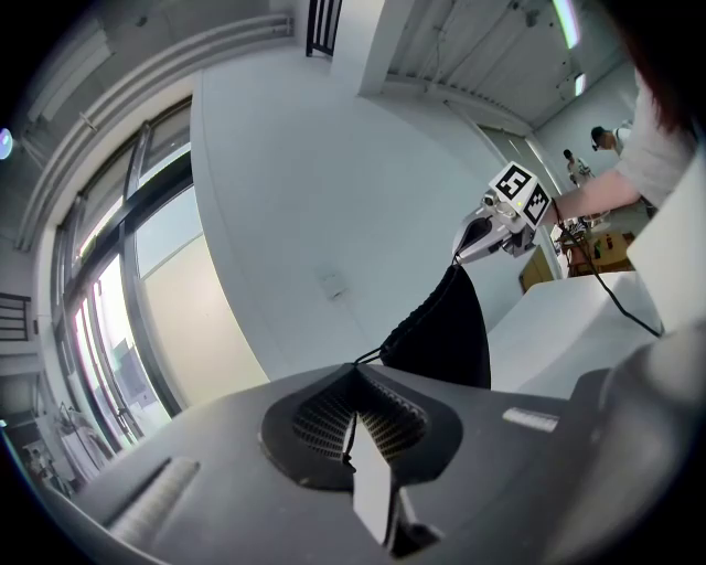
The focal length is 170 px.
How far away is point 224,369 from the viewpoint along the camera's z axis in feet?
2.63

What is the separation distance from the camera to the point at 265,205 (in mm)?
628

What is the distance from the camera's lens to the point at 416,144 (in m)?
0.84

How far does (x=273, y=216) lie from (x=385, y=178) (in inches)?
22.33

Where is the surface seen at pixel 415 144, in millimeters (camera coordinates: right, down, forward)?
(400, -869, 838)

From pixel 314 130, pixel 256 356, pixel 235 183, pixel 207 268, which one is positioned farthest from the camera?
pixel 207 268

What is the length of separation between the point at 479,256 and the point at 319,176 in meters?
0.73

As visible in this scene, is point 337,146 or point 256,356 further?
point 337,146

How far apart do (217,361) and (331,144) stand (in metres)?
1.42

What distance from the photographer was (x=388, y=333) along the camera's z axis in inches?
25.08

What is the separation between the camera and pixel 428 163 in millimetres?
823

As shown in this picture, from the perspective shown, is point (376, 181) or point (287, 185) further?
point (376, 181)

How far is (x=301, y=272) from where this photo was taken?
618mm

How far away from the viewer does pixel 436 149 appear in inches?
34.18

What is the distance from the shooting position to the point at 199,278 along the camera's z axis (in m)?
0.85

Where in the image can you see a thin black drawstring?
(370, 356)

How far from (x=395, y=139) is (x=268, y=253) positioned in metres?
0.98

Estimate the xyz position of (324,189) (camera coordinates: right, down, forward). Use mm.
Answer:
(-122, -413, 685)
